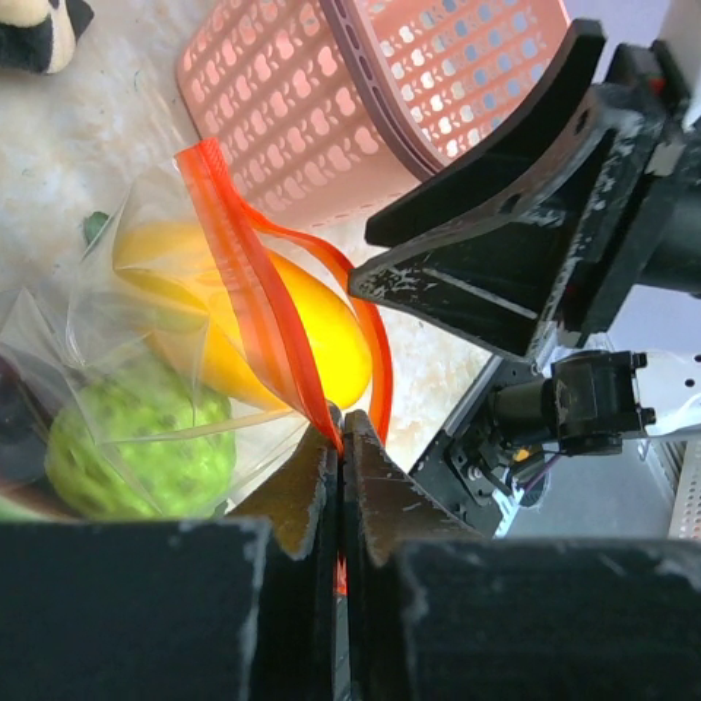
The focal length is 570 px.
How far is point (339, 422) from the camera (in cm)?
13.7
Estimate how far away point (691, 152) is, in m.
0.157
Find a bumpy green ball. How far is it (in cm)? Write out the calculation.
Position in the image: (114, 470)
Edge pixels: (49, 441), (233, 435)
Span in the image = sqrt((233 - 49)**2 + (441 - 435)**2) = 184 px
True span ~ 7.7 cm
Depth = focal length * true span / span in the image = 570 * 7.7 / 184 = 23.9 cm
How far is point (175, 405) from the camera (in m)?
0.232
